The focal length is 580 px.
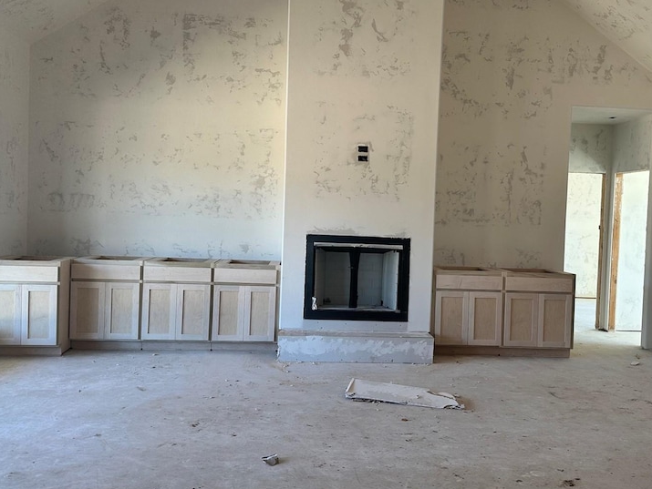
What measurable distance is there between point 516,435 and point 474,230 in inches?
121

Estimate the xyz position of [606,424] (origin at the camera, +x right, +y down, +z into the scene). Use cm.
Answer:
(193, 124, 385)

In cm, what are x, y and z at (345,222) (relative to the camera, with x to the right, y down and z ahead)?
(19, -21, 553)

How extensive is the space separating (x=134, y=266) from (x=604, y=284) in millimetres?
5550

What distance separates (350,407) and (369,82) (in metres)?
3.01

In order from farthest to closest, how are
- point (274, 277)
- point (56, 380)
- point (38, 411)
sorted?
point (274, 277) > point (56, 380) > point (38, 411)

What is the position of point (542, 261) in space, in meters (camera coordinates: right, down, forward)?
(2.44, 0.19, 6.38)

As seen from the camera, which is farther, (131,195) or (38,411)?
(131,195)

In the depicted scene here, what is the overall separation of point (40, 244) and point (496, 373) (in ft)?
15.4

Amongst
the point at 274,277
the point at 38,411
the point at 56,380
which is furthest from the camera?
the point at 274,277

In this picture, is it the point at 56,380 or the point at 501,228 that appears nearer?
the point at 56,380

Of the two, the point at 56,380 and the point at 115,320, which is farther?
the point at 115,320

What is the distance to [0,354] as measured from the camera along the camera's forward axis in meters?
5.37

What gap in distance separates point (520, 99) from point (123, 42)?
13.9 feet

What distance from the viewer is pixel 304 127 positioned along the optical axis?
547 cm

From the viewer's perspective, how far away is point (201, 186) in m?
6.20

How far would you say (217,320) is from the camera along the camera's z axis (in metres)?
5.62

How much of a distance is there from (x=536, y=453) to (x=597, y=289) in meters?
4.53

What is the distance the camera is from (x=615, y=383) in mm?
4843

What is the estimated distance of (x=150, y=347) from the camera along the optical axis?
18.8 feet

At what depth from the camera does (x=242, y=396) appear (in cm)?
436

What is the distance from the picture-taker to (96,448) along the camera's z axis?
11.1ft

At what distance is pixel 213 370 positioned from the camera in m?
5.08
